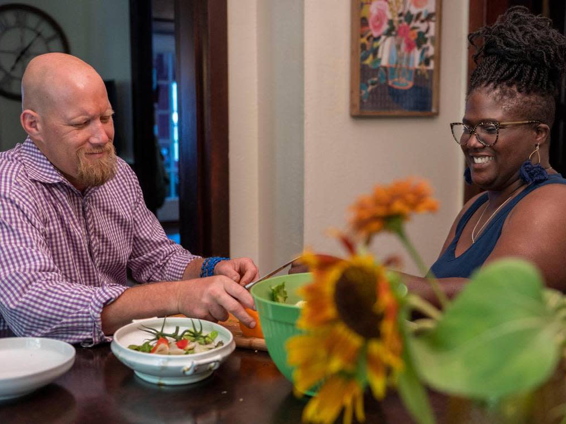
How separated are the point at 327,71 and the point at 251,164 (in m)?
0.54

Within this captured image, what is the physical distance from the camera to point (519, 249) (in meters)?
1.41

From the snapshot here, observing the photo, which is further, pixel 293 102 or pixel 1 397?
pixel 293 102

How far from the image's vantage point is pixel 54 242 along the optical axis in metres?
1.70

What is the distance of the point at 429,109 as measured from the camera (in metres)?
2.95

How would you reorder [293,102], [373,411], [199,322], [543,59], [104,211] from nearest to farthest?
[373,411] < [199,322] < [543,59] < [104,211] < [293,102]

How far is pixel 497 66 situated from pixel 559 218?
1.39ft

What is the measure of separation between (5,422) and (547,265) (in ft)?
3.66

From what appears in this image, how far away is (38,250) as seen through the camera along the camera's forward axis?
4.80ft

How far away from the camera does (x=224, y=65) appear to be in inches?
107

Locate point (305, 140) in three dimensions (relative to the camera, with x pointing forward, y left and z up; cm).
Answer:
(266, -10, 30)

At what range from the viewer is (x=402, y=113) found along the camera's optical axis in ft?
9.42

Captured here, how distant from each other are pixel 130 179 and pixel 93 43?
4.11 m

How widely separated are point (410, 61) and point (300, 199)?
82 cm

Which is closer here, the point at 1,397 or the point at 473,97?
the point at 1,397

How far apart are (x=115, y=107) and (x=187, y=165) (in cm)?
275

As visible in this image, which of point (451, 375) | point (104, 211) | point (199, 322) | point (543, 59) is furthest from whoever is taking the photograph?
point (104, 211)

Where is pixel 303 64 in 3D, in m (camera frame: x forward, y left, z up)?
(2.62, -0.09, 0.62)

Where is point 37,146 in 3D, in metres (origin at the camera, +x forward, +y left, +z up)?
(1.76, 0.68, 0.18)

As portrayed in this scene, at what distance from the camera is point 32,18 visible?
18.2 ft

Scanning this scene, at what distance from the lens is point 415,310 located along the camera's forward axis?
1360 mm

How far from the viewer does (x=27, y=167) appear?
1.68 m
